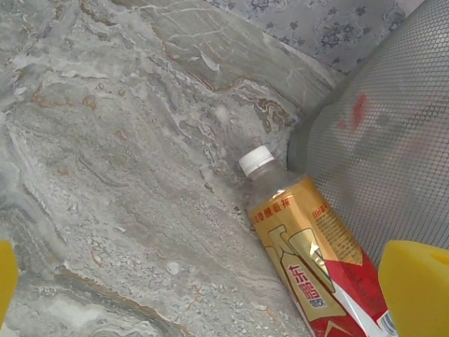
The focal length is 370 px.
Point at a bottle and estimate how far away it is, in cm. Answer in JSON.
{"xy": [329, 276], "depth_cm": 28.4}
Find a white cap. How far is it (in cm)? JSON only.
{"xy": [259, 156], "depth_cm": 33.3}
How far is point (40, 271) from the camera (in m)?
0.262
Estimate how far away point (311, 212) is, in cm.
30.1
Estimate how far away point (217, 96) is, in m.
0.412
